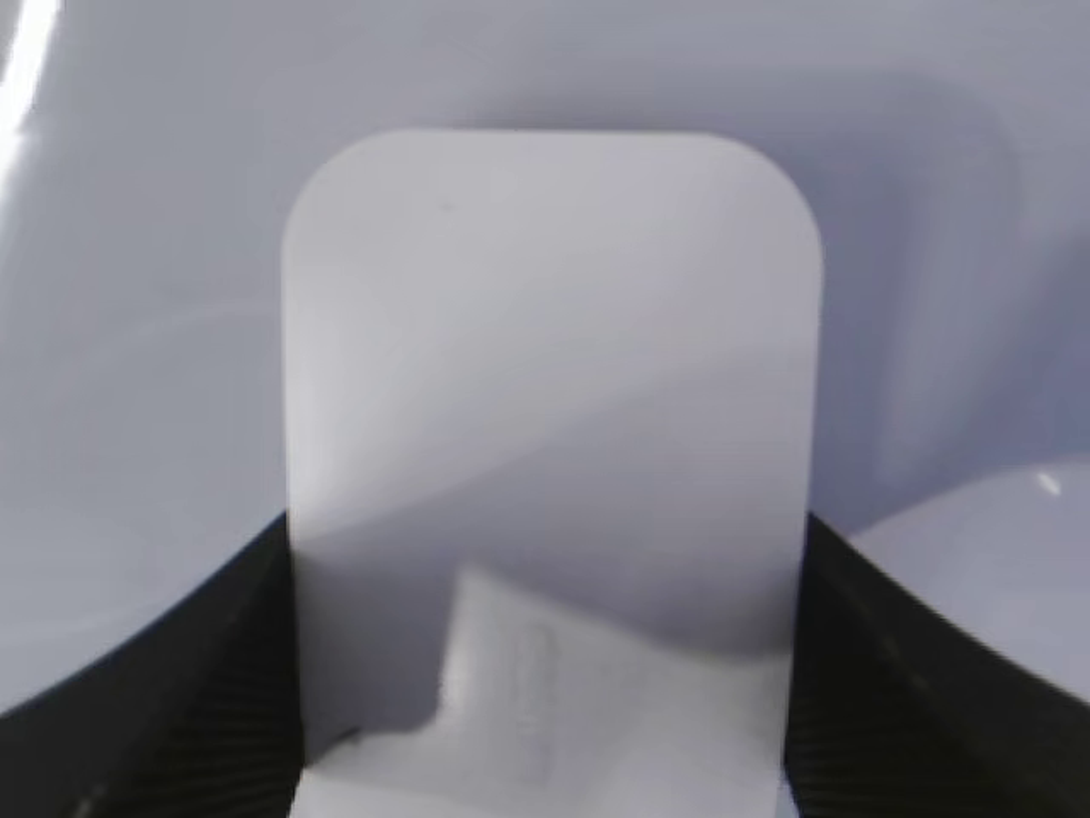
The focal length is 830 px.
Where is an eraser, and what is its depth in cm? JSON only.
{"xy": [545, 377], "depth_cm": 9.5}
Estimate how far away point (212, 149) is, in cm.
13.0
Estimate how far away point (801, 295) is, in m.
0.09
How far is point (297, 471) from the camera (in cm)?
9.8
